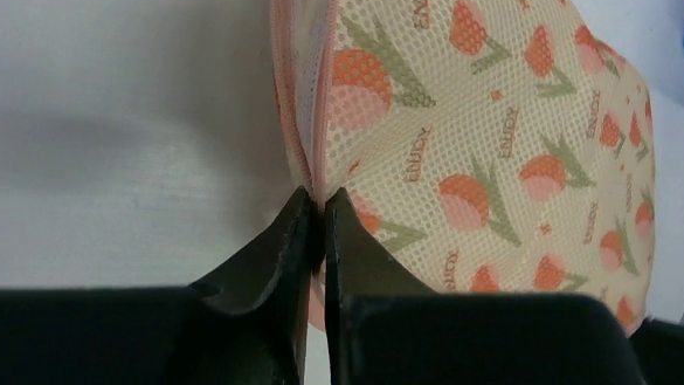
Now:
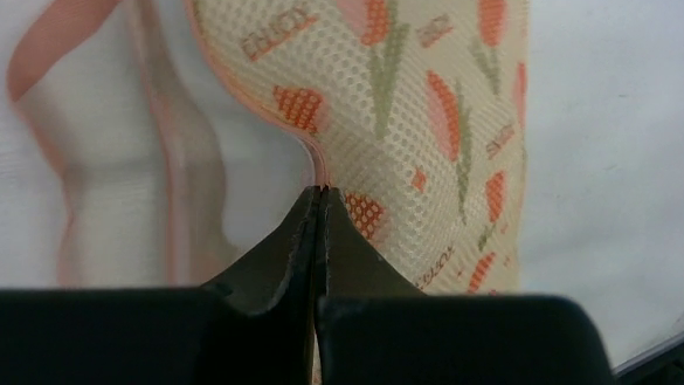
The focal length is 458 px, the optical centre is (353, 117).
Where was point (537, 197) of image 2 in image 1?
hidden
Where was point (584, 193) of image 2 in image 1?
hidden
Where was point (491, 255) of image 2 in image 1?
hidden
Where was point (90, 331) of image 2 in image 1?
on the gripper
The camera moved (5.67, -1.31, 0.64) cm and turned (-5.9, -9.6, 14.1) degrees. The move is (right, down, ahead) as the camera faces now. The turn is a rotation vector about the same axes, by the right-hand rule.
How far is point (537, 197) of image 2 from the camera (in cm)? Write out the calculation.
In image 1: hidden, so can't triangulate
Depth by eye ≈ 31.0 cm
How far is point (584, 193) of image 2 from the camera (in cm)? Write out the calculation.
In image 1: hidden, so can't triangulate
Depth by eye ≈ 33.5 cm
